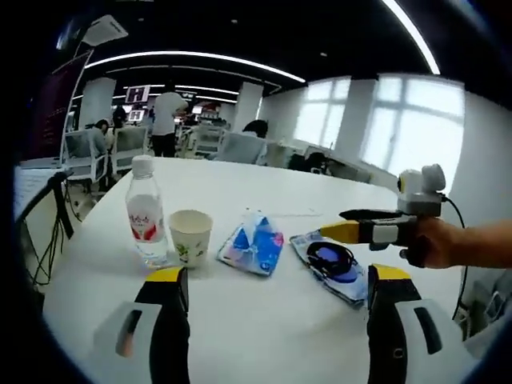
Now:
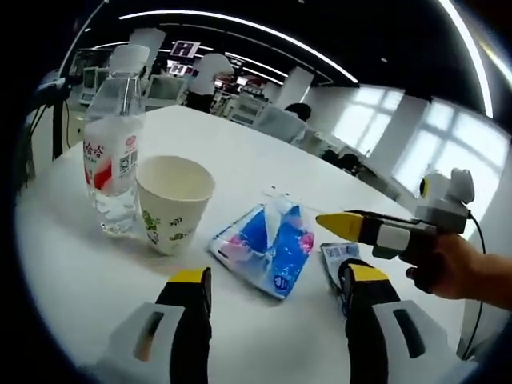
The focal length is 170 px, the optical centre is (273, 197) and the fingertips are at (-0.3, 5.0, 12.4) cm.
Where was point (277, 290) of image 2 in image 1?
[263, 270]
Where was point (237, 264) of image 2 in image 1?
[236, 262]
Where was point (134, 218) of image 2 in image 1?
[168, 253]
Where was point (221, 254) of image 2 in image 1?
[225, 258]
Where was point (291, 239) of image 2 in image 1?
[267, 240]
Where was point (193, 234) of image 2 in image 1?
[207, 251]
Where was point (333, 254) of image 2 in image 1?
[299, 242]
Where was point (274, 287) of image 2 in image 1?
[261, 269]
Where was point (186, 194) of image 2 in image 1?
[198, 228]
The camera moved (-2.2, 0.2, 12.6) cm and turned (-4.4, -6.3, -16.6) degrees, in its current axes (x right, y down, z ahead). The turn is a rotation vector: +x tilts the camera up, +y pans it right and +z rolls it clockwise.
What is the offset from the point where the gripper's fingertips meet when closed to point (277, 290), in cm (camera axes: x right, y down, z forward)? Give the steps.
In image 1: (263, 270)
Lens distortion: too large to triangulate
Estimated depth: about 15.7 cm
Right of the camera: about 0.4 cm
Down from the camera: about 9.7 cm
From the fingertips = (right, down, depth) - fingertips = (0.4, 9.7, 15.7) - (-0.3, 5.0, 12.4) = (0.7, 4.7, 3.3) cm
If I closed now, would that point be between the fingertips? no
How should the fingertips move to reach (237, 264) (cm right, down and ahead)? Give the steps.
In image 1: (236, 262)
Lens distortion: small
Corrected for the turn = (236, 262) rotated by (4.4, 6.3, 16.6) degrees = (241, 236)
Parallax in y = 236 - 264 = -28 px
Pixels from centre = 236 - 197 = 39 px
Depth = (focal length * move down - pixels from centre * move ahead) / parallax = (170 * 0.2 - 39 * 12.6) / (-28) = (34 - 491.4) / (-28) = -457.4 / (-28) = 16.3 cm
Right of the camera: about -3.7 cm
Down from the camera: about 6.9 cm
From the fingertips = (right, down, depth) - fingertips = (-3.7, 6.9, 16.3) - (-0.3, 5.0, 12.4) = (-3.4, 1.9, 3.9) cm
If I closed now, would that point be between the fingertips? no
